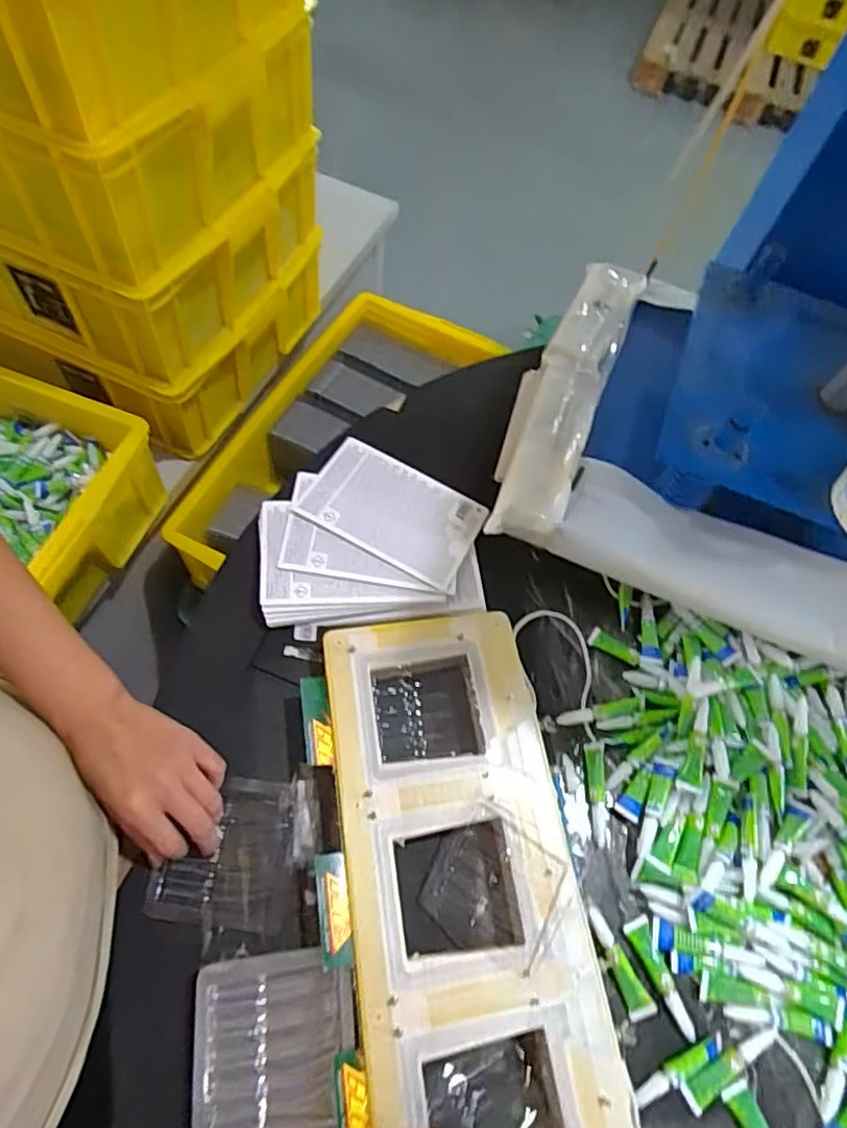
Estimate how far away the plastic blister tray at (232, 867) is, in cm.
48.8
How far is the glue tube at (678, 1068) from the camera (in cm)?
44.9
